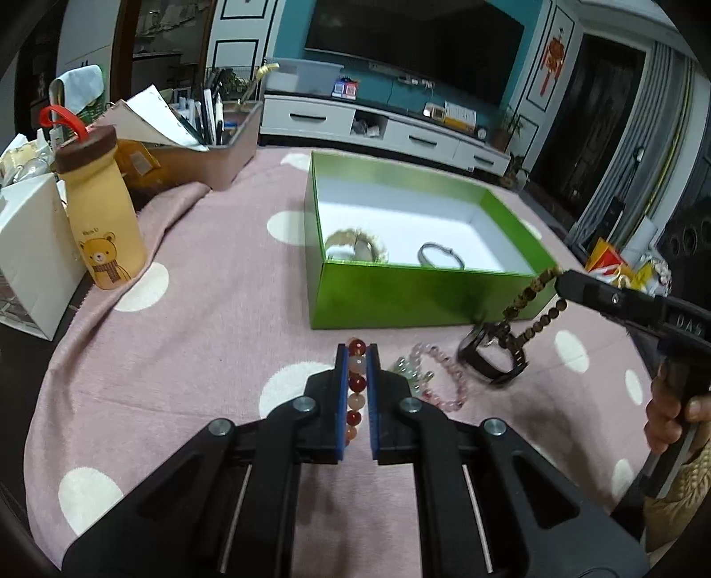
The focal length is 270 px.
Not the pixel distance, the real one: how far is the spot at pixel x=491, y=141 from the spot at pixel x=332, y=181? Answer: 95.3 inches
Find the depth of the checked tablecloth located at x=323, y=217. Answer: No checked tablecloth in this image
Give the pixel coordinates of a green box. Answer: x=427, y=294
